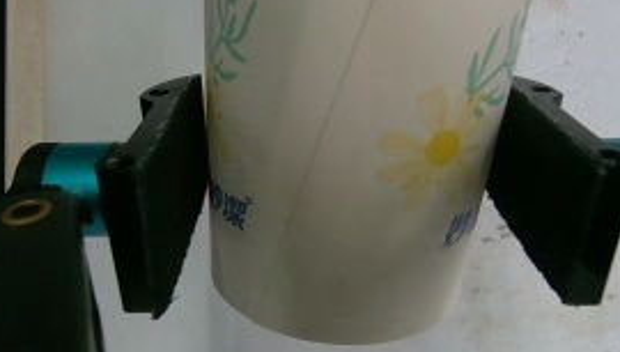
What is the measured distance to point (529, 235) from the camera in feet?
0.276

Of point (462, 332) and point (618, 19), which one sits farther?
point (618, 19)

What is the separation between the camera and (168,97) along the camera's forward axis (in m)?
0.082

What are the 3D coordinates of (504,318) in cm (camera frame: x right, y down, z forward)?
(7.0, 5.1, 18.6)

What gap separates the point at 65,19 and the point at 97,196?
13.7 cm

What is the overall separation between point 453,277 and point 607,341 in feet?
0.466

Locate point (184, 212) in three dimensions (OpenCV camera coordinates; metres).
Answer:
(-0.020, 0.006, 0.082)

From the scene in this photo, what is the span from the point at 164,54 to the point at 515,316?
16.1cm

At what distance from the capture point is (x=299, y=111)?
0.228ft

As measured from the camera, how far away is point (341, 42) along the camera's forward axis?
0.211 ft

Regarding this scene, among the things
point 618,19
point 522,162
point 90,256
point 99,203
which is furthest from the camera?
point 618,19

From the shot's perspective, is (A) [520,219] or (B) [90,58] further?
(B) [90,58]

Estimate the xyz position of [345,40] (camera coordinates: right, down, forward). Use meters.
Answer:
(0.005, -0.018, 0.064)

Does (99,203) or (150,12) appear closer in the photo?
(99,203)

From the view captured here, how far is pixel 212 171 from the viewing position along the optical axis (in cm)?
8.5

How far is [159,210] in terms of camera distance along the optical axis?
0.069 metres

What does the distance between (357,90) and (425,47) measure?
0.011 meters

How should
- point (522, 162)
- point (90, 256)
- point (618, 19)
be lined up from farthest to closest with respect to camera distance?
1. point (618, 19)
2. point (90, 256)
3. point (522, 162)

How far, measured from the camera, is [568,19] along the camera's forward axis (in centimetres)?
21.5

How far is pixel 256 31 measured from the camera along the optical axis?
0.223 ft

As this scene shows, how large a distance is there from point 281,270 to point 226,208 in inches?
0.54

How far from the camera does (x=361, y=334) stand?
0.083 meters

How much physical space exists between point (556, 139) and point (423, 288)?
1.22 inches
